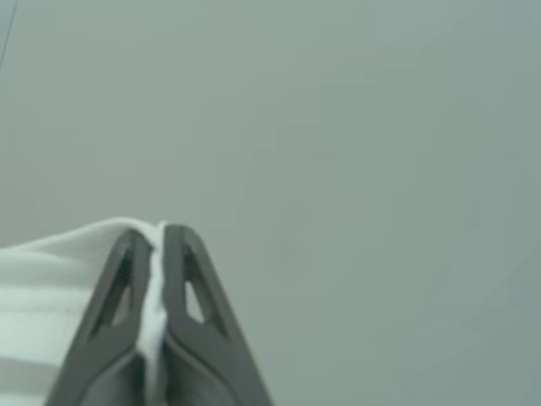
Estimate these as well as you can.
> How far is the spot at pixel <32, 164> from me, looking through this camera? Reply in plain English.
Close to 43 centimeters.
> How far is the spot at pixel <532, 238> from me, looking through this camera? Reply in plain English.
Close to 51 centimeters.
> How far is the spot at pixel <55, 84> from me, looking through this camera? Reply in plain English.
Close to 43 centimeters.
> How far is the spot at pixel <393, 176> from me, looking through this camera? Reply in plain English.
Close to 50 centimeters.
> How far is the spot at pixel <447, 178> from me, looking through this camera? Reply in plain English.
Close to 50 centimeters.
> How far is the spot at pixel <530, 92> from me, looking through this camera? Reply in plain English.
Close to 51 centimeters.
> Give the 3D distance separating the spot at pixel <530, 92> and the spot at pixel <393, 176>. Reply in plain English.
approx 12 centimeters
